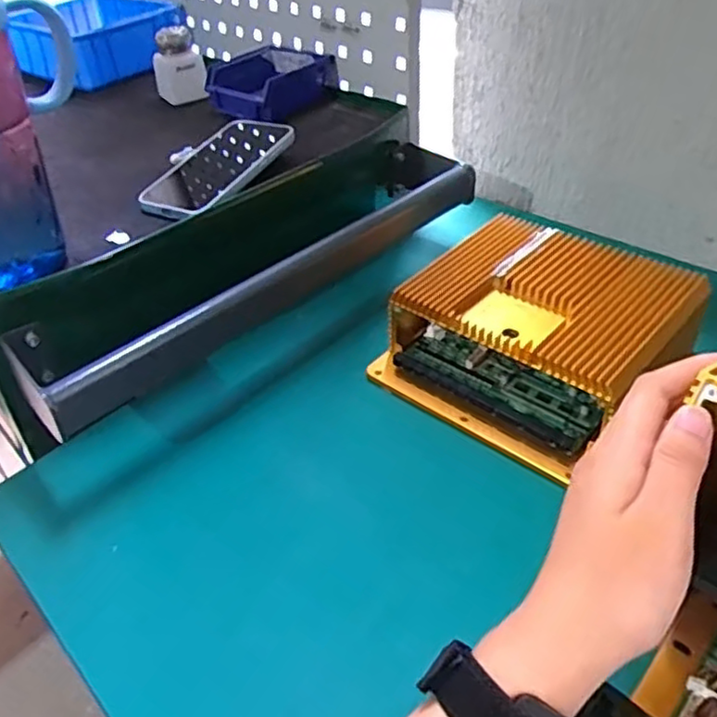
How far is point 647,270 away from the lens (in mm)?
532

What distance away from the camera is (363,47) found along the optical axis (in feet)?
2.208

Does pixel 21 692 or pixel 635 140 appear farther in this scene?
pixel 21 692

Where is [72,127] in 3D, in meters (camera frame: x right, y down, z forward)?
(-0.306, -0.247, 0.677)

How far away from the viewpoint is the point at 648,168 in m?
0.639

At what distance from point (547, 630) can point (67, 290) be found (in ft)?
1.247

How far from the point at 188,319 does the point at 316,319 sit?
15.9 cm

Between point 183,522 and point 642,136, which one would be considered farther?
point 642,136

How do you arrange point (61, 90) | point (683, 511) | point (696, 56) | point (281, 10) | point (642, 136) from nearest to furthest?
point (683, 511) → point (61, 90) → point (696, 56) → point (642, 136) → point (281, 10)

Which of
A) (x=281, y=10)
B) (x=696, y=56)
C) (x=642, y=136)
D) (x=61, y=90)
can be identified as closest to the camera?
(x=61, y=90)

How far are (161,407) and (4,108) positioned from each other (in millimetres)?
245

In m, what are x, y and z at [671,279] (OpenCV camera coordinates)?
(0.232, -0.061, 0.521)

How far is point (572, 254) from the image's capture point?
54.8cm

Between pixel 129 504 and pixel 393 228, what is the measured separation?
329mm

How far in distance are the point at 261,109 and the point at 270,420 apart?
1.097 feet

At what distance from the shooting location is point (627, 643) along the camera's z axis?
26.0cm

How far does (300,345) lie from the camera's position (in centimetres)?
58.5

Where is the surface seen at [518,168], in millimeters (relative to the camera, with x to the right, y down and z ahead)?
(171, -207, 728)

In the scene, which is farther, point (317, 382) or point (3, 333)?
point (317, 382)

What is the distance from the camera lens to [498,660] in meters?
0.271

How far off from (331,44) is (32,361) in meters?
0.460

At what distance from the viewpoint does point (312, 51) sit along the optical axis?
0.722 m

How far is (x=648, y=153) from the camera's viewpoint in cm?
63.1
